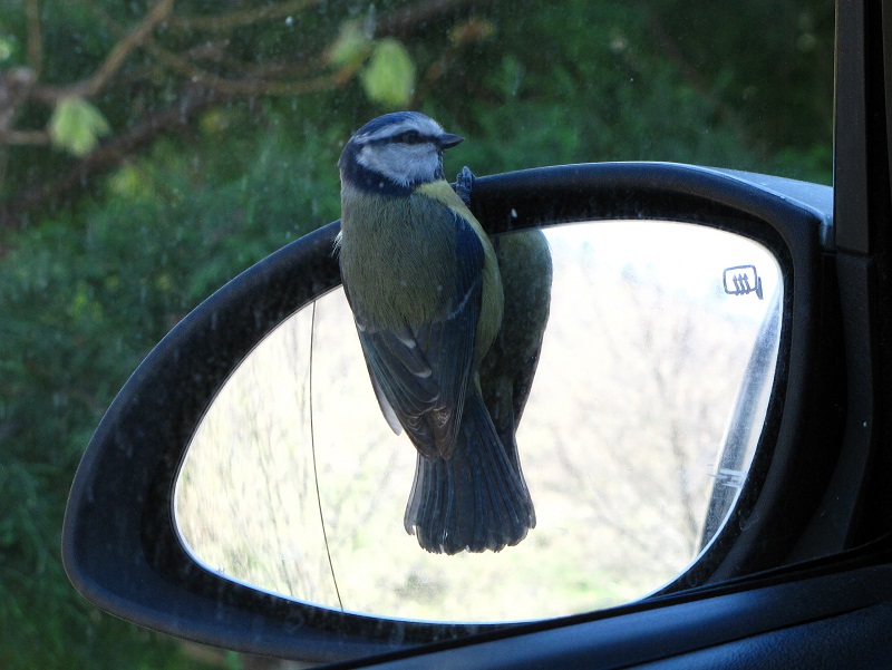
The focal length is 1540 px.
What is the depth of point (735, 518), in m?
0.380
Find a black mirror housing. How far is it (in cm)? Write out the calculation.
Pixel: (308, 269)
Edge pixels: (68, 525), (832, 291)
Apparent size = √((832 − 68)² + (525 − 291)²) = 799 px
Actual size ≈ 21.2 cm
Depth = focal length × actual size ÷ apparent size = 1540 × 21.2 ÷ 799 = 40.9 cm
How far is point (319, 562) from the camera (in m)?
0.391
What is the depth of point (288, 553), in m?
0.395
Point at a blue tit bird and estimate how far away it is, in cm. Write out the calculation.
Pixel: (430, 329)
Edge pixels: (384, 118), (477, 550)
Apparent size = √((477 − 384)² + (550 − 118)²) = 442 px
Actual size ≈ 11.1 cm
Depth = focal length × actual size ÷ apparent size = 1540 × 11.1 ÷ 442 = 38.7 cm
